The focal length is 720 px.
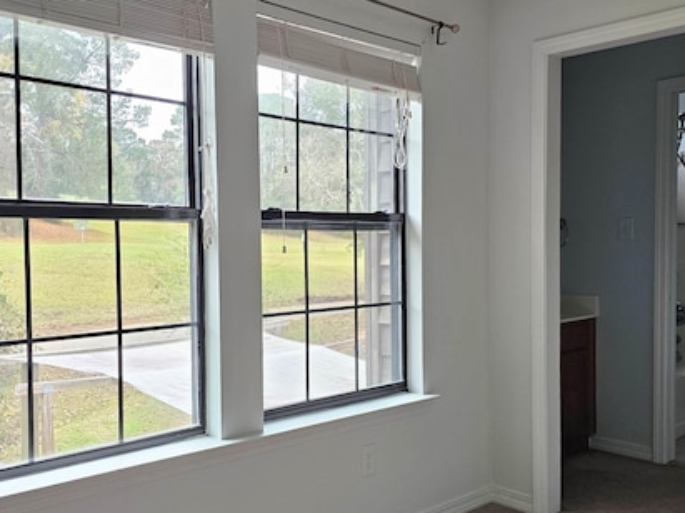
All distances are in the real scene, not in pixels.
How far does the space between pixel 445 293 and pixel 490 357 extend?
47 cm

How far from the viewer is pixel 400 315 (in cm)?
314

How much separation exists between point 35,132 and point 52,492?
1009mm

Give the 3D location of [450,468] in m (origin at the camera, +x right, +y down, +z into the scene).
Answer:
(0.49, 0.96, 3.26)

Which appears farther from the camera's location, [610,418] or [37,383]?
[610,418]

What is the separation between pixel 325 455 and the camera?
2.68 meters

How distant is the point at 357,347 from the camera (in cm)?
298

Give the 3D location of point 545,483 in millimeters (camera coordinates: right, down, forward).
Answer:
(912, 1025, 3271)

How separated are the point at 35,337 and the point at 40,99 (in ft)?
2.24

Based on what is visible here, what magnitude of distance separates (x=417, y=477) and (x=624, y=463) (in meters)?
1.57

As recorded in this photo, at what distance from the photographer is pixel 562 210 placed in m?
4.43

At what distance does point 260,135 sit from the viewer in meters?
2.59

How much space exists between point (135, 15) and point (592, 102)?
9.87 ft

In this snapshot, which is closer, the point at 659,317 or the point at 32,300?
the point at 32,300

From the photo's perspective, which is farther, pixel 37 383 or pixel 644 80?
pixel 644 80

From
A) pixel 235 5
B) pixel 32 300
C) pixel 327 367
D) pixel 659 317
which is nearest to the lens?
pixel 32 300

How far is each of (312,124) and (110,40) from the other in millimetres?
863

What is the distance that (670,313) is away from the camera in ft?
13.3

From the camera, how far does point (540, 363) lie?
3279 mm

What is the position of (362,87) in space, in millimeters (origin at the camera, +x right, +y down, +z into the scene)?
(77, -666, 2860)

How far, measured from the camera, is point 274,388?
8.73 feet

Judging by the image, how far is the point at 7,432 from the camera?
6.45 ft

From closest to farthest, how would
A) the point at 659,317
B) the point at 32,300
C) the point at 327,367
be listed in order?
the point at 32,300, the point at 327,367, the point at 659,317
